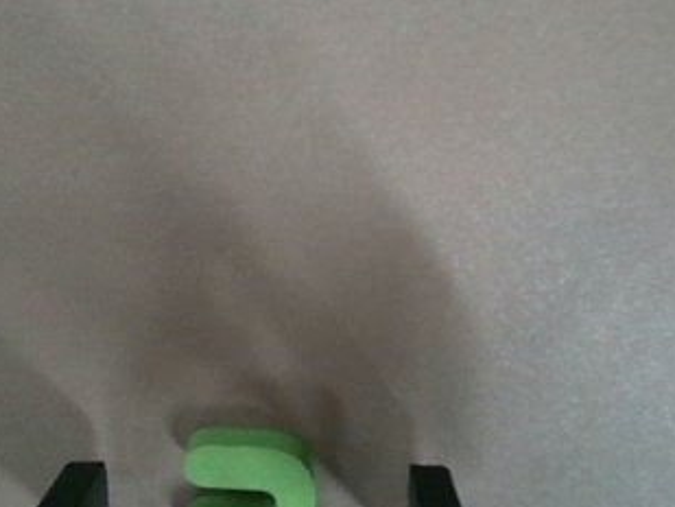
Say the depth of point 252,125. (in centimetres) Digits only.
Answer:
14.5
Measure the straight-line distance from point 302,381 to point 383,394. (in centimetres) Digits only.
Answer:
1.5
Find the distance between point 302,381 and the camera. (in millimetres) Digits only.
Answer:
158
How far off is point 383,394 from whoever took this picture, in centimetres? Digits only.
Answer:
15.9
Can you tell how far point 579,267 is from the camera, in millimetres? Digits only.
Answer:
154
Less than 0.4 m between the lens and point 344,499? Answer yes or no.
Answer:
yes
